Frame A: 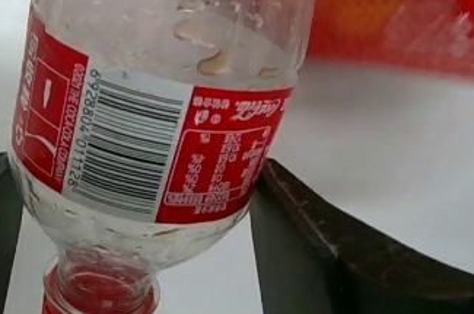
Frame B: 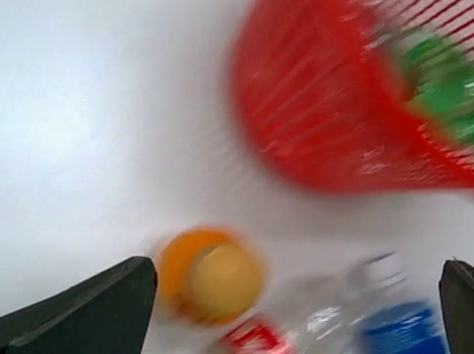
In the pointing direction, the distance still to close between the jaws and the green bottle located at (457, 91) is 211mm.
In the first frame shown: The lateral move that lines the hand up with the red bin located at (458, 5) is 107mm to the right.
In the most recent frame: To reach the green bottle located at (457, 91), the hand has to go right.
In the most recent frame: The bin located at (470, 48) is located 324mm from the end effector's fingertips.
